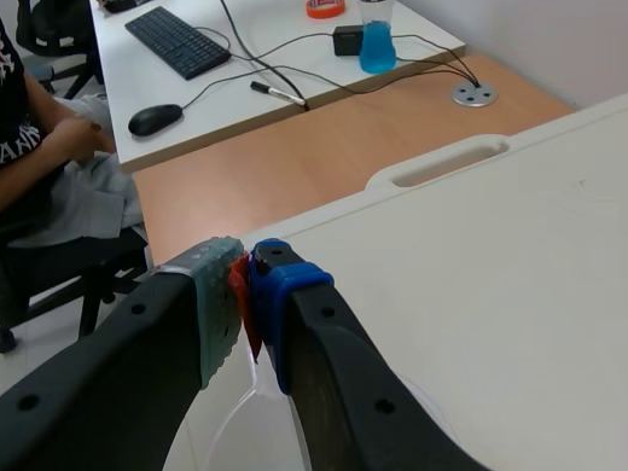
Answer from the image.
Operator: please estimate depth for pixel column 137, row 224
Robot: 1055 mm
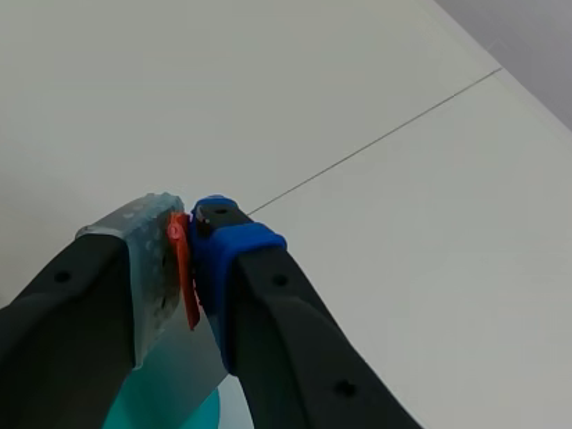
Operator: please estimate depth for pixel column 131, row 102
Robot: 343 mm
